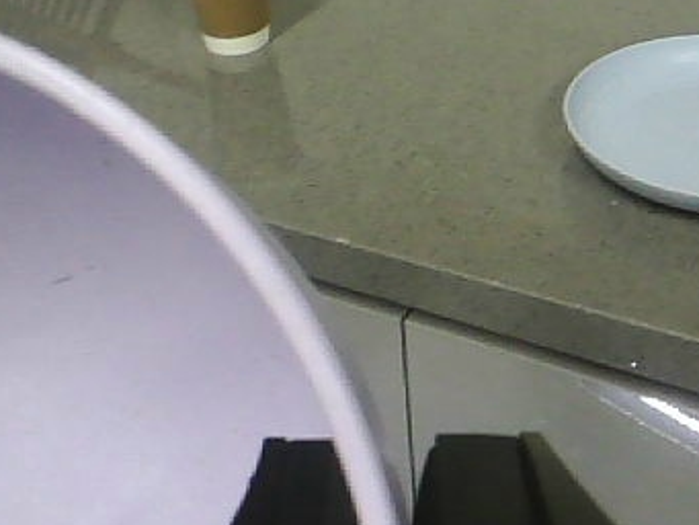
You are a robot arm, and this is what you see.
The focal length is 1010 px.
What distance is point 501,380 from the camera at?

about 0.681 m

Estimate depth: point 486,425.

about 0.718 m

From the camera, how far is point 611,83?

about 0.765 m

What distance is point 671,132 from the camera at?

about 0.722 m

how much further is point 579,368 than point 451,443 from the cam

about 0.523 m

Depth to point 546,208, please.

about 0.677 m

